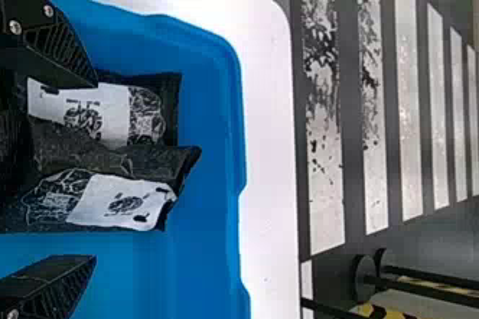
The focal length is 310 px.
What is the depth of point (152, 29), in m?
0.214
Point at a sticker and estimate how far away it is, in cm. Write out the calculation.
Pixel: (114, 111)
Edges: (28, 110), (164, 119)
Span in pixels = sqrt((164 - 28)**2 + (119 - 110)**2) = 136 px
Physical span ~ 9.4 cm
Distance = focal length * physical span / span in pixels = 310 * 9.4 / 136 = 21.4 cm
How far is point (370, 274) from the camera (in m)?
2.135
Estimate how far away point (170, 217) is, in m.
0.281
